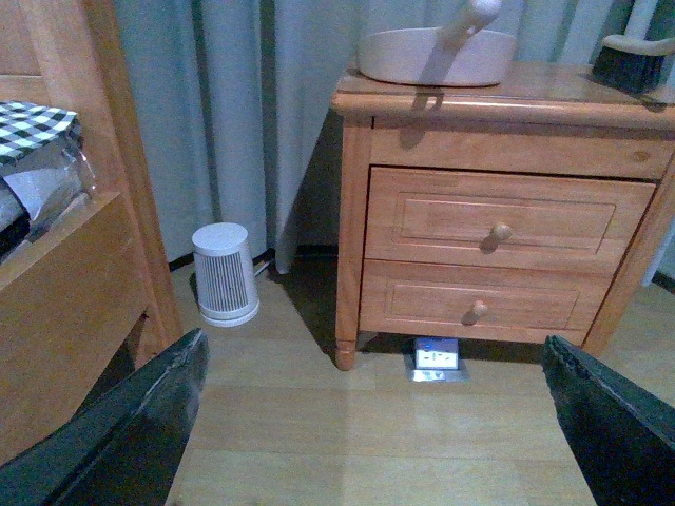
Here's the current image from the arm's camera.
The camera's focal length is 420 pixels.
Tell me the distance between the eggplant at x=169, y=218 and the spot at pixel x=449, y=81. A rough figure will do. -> I can't see the eggplant here.
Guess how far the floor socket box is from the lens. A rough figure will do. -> Around 80 cm.
